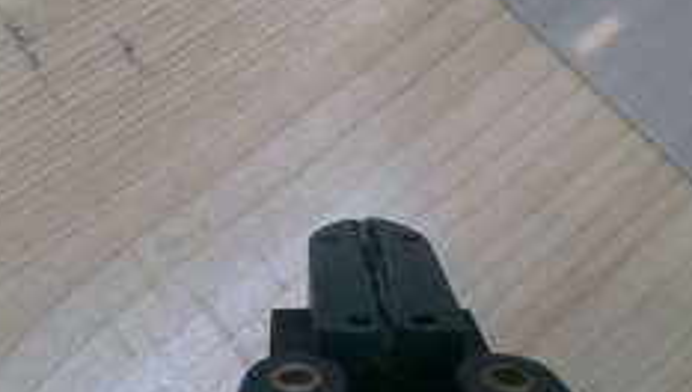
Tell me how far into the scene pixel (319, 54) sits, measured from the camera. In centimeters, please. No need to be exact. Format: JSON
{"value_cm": 16}
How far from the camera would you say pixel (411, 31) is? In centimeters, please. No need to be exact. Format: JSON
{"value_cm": 16}
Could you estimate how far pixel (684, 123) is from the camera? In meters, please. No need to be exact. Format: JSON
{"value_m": 0.16}
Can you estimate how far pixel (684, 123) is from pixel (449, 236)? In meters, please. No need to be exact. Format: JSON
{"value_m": 0.06}
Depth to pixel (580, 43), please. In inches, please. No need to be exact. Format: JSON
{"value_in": 7}
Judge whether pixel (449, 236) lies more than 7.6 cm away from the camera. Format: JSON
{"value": true}
